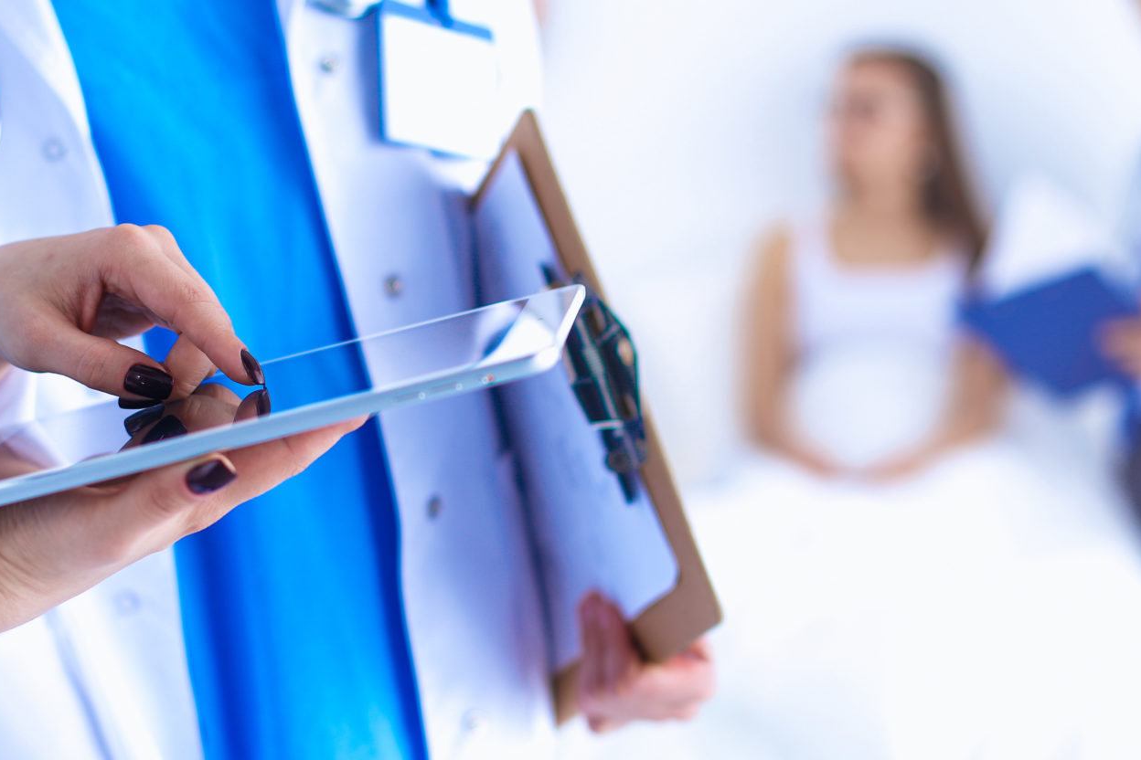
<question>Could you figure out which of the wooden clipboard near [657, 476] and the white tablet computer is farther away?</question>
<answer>The wooden clipboard</answer>
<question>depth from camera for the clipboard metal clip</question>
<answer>0.40 m</answer>
